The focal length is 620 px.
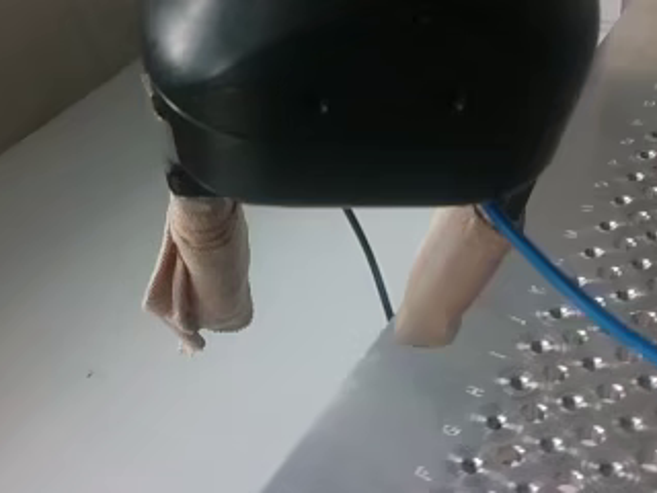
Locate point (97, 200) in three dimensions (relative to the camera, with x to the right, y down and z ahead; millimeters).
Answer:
(-674, -135, 1797)

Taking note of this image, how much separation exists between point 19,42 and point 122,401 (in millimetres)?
1556

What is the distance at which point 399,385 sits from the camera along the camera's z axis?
0.256m

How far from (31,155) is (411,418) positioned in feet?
7.107

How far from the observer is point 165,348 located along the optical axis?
1.291 m

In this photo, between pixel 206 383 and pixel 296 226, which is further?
pixel 296 226

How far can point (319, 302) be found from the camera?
129.1 centimetres

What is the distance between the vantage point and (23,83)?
2.207 metres

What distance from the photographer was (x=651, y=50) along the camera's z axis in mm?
411

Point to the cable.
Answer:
(594, 317)

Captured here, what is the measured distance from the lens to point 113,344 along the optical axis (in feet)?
4.363

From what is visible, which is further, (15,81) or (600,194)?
(15,81)

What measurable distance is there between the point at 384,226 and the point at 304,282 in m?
0.209

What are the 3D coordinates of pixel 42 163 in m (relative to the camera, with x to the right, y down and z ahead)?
(-0.948, -0.276, 2.037)

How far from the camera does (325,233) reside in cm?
145.2

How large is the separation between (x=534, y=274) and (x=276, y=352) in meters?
0.977

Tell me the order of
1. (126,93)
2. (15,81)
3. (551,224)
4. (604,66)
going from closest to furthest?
(551,224) < (604,66) < (15,81) < (126,93)

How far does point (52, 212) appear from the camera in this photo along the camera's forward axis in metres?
1.790
